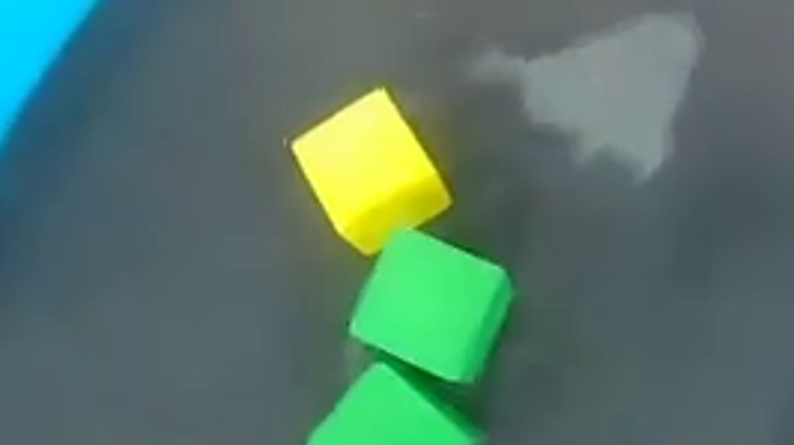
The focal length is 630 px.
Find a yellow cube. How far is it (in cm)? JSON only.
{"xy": [374, 168], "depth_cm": 16.0}
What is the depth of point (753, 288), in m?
0.162
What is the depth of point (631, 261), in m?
0.171
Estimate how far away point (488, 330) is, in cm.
14.8
